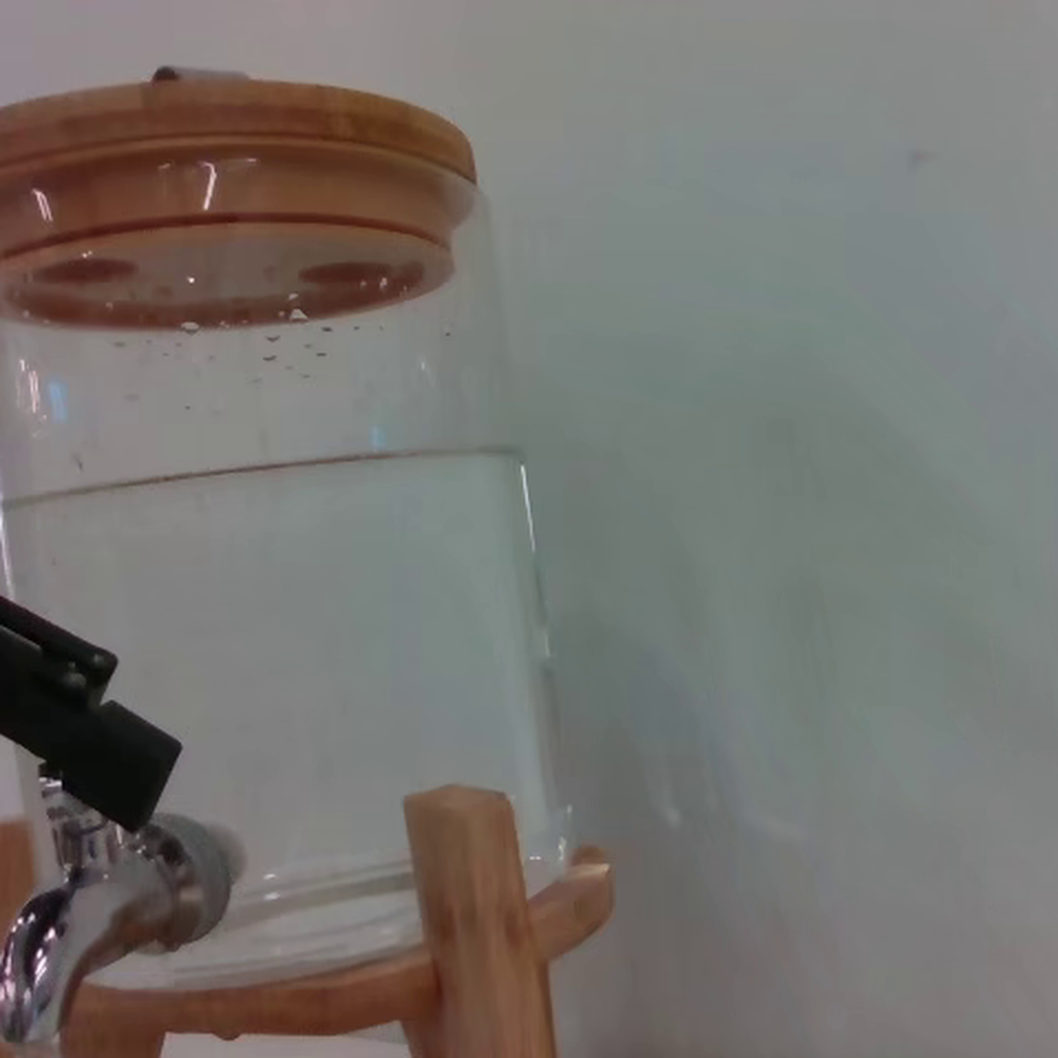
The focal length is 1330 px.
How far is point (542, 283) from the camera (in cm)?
51.1
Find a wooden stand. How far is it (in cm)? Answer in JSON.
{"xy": [467, 995], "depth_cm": 32.3}
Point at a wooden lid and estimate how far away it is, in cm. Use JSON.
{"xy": [45, 131], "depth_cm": 31.7}
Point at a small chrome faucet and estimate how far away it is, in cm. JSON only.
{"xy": [146, 877], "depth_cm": 31.7}
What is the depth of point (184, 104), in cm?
31.9
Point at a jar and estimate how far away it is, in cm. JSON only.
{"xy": [259, 464], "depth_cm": 34.1}
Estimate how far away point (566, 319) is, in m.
0.51
